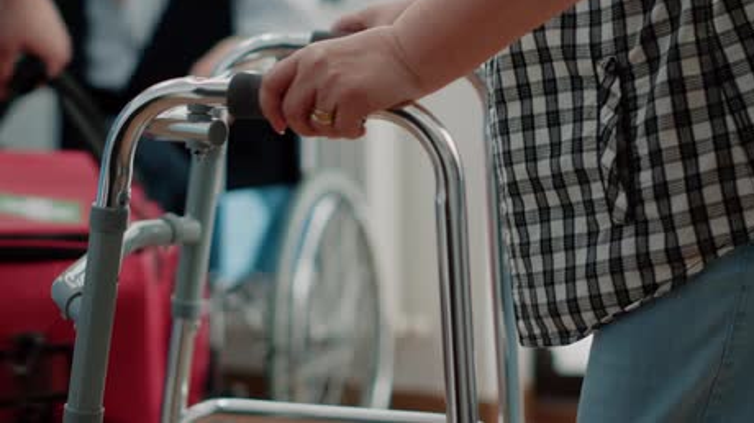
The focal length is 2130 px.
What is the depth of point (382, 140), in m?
4.654
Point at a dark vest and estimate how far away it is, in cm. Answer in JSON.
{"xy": [182, 50], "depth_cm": 421.3}
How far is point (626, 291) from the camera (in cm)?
218.0
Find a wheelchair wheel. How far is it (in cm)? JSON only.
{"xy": [328, 304], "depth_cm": 453.8}
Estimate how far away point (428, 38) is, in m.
2.097
